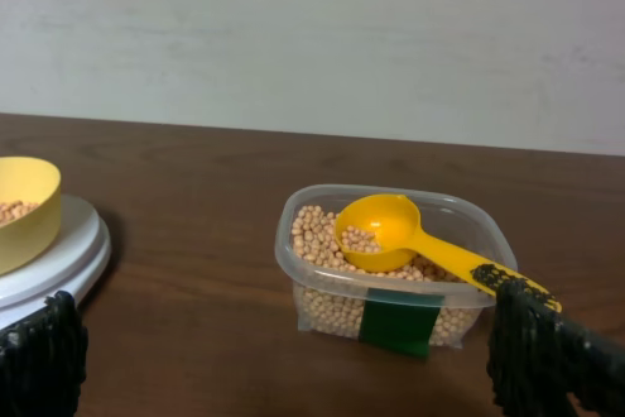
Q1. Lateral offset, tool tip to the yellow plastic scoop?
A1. 8.0 cm right

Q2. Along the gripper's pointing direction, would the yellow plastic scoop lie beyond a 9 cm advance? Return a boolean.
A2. true

